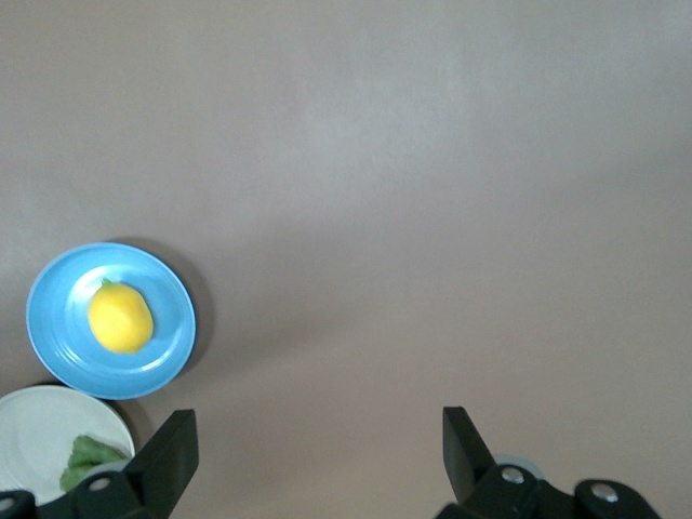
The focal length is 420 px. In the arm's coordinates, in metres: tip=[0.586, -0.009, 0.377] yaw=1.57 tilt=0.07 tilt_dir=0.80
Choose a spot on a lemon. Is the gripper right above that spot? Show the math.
Lemon: at (121, 321)
Spot straight below the gripper: (322, 260)
Error right in the image ≈ -0.229 m
Error up in the image ≈ -0.056 m
Image right, in the arm's axes = (cos(yaw), sin(yaw)) = (cos(1.57), sin(1.57)) = (0.001, 1.000)
Image up, in the arm's axes = (-sin(yaw), cos(yaw)) = (-1.000, 0.001)
Move = error right × image right + error up × image up = -0.229 × (0.001, 1.000) + (-0.056) × (-1.000, 0.001) = (0.056, -0.229) m
Target = tip + move = (0.586, -0.009) + (0.056, -0.229) = (0.642, -0.238) m
Length of the move = √(0.056² + (-0.229)²) = 0.236 m
Lined up (within 0.02 m)? 0.236 ≥ 0.02, so no
